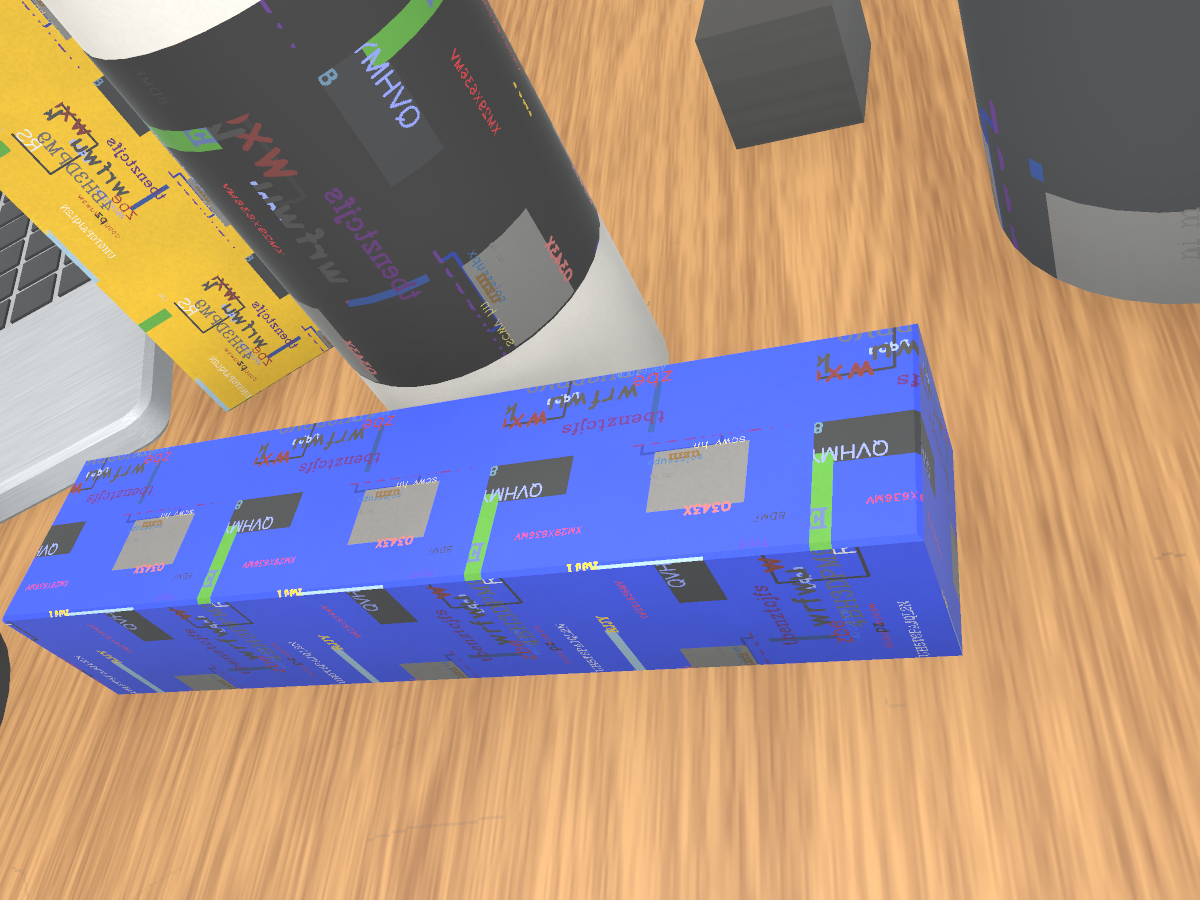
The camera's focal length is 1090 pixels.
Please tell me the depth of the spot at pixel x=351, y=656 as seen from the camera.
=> The spot at pixel x=351, y=656 sits 0.212 metres from the camera.
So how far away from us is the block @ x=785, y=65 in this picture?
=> The block @ x=785, y=65 appears at a camera distance of 0.260 metres.
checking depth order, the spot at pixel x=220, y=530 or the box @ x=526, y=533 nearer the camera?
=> Of the spot at pixel x=220, y=530 and the box @ x=526, y=533, the camera is closer to the box @ x=526, y=533.
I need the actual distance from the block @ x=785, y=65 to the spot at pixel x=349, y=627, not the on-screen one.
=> The estimated distance from the spot at pixel x=349, y=627 to the block @ x=785, y=65 is 0.164 metres.
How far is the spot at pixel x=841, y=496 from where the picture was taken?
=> Looking through the camera, the spot at pixel x=841, y=496 is about 0.160 metres away.
